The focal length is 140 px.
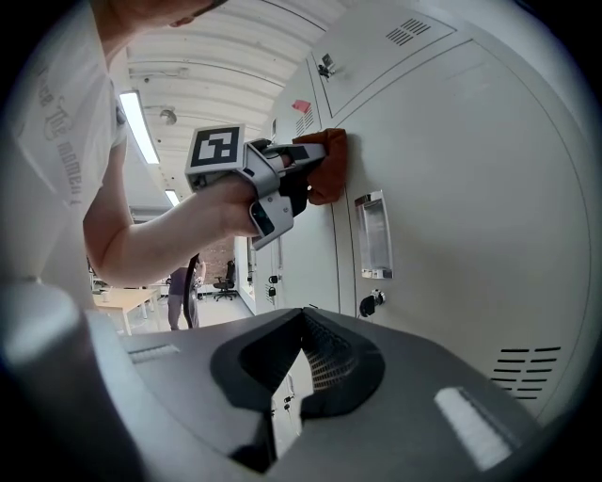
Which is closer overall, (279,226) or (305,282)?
(279,226)

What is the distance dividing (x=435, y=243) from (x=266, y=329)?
18.1cm

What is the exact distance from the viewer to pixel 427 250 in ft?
0.434

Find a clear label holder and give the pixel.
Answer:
[373,235]

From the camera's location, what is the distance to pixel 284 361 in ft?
0.261

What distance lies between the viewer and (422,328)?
5.03 inches

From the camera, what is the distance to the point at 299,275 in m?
0.373

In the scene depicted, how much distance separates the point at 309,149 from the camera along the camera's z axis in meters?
0.178

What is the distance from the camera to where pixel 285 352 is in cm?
8.1

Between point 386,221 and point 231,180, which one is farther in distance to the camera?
point 386,221

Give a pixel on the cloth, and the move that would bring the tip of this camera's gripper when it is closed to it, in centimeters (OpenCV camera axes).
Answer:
(324, 166), offset (3.8, -15.9, 8.7)

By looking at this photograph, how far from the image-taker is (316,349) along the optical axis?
8.3cm

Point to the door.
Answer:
[452,187]

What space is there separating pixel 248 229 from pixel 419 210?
20.0 cm

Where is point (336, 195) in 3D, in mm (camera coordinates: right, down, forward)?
(51, -68, 213)

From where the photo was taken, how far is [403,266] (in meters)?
0.157

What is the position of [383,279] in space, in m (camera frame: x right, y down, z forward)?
(0.113, 0.056, 0.181)

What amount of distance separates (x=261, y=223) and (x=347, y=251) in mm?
153

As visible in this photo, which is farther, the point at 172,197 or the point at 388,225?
the point at 172,197
